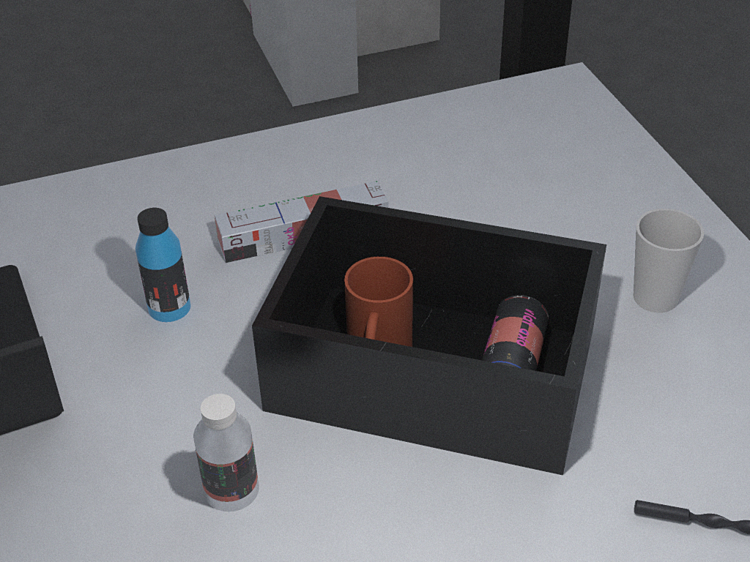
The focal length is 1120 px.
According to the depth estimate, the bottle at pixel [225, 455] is 974 mm from the camera.
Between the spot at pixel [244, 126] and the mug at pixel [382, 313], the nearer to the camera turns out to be the mug at pixel [382, 313].
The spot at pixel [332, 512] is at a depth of 1025 mm.
